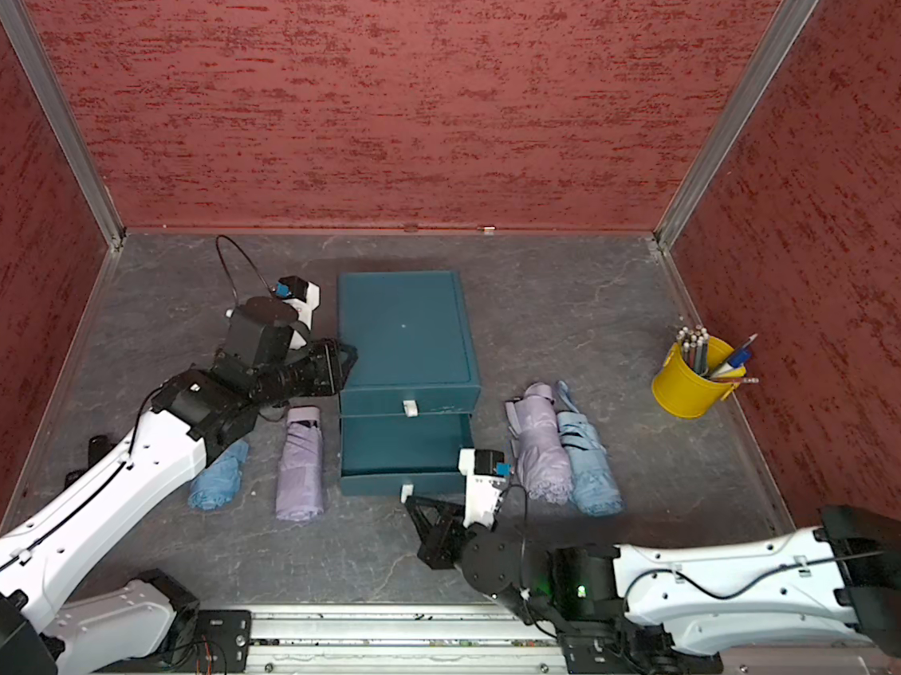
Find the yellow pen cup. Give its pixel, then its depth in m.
(684, 391), 0.921 m
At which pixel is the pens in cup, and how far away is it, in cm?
(695, 341), 85.5 cm
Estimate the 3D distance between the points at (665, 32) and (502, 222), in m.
0.466
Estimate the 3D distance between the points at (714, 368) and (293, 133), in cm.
82.5
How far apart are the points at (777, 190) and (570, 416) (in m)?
0.502
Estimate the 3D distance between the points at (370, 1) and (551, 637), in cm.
86.5
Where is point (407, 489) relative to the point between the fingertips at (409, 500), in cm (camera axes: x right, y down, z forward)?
-0.1, -0.9, 1.3
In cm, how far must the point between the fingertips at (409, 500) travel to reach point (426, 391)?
14.3
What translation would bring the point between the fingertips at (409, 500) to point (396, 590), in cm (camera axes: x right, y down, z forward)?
-1.4, 14.1, 4.3
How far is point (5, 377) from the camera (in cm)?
90.1
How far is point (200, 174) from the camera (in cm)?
115.8
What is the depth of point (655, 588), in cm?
53.1
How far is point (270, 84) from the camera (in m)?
0.998
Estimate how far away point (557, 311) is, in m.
1.114
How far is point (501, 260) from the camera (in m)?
1.194
